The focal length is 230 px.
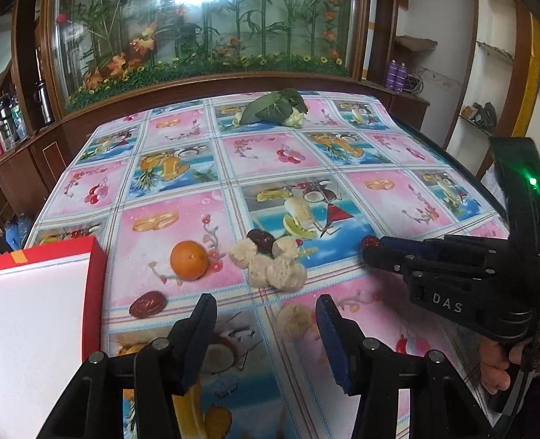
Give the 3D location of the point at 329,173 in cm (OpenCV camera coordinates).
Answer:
(8.0, -6.3, 30.6)

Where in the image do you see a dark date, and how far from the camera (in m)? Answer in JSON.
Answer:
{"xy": [262, 240], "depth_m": 0.199}

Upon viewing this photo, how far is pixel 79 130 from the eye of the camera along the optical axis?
0.902 metres

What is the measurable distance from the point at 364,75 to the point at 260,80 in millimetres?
824

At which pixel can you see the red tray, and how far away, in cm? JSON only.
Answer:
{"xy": [97, 262], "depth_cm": 16.3}

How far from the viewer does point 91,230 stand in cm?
21.6

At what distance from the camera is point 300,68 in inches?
45.67

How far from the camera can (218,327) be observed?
0.154m

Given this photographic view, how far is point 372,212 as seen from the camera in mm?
256

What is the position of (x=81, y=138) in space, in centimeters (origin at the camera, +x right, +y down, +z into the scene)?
(-105.8, -48.9, 93.8)

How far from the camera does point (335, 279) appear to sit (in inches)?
7.42

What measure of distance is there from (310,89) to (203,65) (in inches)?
24.34

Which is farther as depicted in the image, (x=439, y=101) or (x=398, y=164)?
(x=439, y=101)

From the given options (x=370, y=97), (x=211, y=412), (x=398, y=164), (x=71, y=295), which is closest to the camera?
(x=211, y=412)

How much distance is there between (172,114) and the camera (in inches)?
17.60

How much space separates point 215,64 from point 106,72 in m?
0.607

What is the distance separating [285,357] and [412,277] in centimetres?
9.9

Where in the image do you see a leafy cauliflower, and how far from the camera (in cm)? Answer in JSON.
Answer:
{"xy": [276, 109], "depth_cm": 41.0}

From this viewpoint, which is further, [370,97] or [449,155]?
[370,97]

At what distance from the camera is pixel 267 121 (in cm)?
43.4
